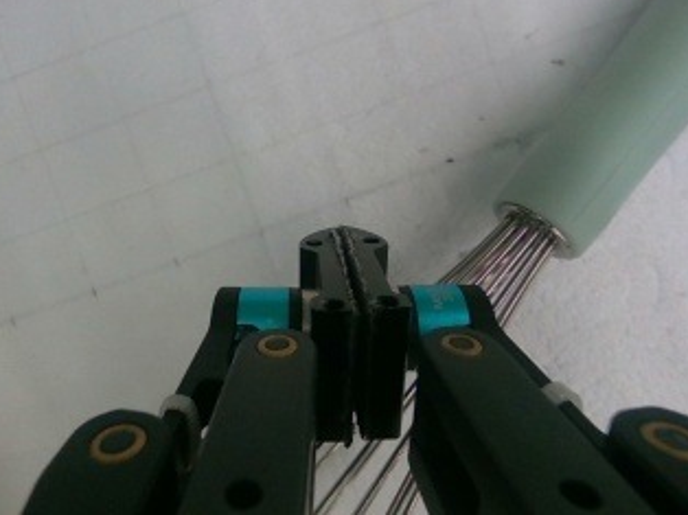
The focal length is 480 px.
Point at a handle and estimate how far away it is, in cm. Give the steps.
Position in the image: (684, 49)
Opposite edges: (597, 76), (674, 137)
Span in pixels = sqrt((674 - 597)^2 + (137 - 76)^2) = 98 px
True span ≈ 2.3 cm
Distance = focal length * true span / span in pixels = 480 * 2.3 / 98 = 11.3 cm
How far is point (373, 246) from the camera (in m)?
0.09
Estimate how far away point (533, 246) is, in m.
0.10
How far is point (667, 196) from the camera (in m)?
0.12
